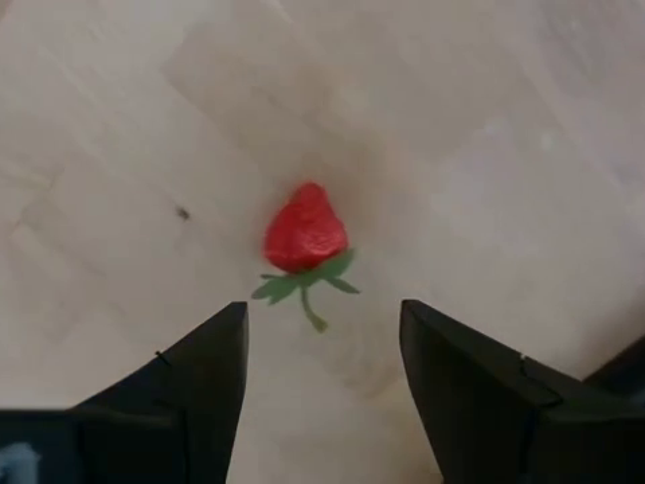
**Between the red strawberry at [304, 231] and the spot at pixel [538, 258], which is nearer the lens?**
Should be the red strawberry at [304, 231].

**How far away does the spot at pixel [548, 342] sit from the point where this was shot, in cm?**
About 22.1 cm.

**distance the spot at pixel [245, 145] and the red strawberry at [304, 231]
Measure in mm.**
Just about 43 mm.

